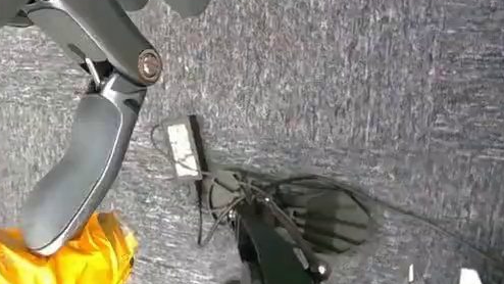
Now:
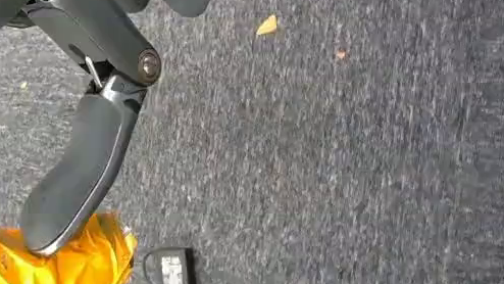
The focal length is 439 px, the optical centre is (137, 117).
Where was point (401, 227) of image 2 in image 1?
[389, 58]
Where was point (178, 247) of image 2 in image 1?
[181, 116]
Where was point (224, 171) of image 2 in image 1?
[218, 35]
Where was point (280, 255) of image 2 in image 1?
[278, 106]
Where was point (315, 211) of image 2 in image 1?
[309, 59]
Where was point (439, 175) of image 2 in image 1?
[424, 2]
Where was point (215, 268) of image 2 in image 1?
[219, 128]
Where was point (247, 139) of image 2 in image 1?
[237, 1]
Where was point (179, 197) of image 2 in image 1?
[176, 69]
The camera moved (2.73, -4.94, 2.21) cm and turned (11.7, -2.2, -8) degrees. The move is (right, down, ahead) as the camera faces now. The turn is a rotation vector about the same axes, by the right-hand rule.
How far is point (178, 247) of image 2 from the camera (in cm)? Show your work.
Same point in image 1: (181, 116)
Lens distortion: small
Corrected for the turn = (181, 116) rotated by (-11.7, 2.2, 8) degrees = (193, 214)
Disparity in y = 214 - 247 = -33 px
Pixels from centre = 214 - 117 = 97 px
Depth = (focal length · move down - pixels from centre · move ahead) / disparity = (439 · (-4.94) - 97 · 2.21) / (-33) = (-2168.66 - 214.37) / (-33) = -2383.03 / (-33) = 72.2 cm
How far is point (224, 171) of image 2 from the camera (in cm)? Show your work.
Same point in image 1: (218, 35)
Lens distortion: small
Corrected for the turn = (218, 35) rotated by (-11.7, 2.2, 8) degrees = (239, 138)
Disparity in y = 138 - 171 = -33 px
Pixels from centre = 138 - 117 = 21 px
Depth = (focal length · move down - pixels from centre · move ahead) / disparity = (439 · (-4.94) - 21 · 2.21) / (-33) = (-2168.66 - 46.41) / (-33) = -2215.07 / (-33) = 67.1 cm
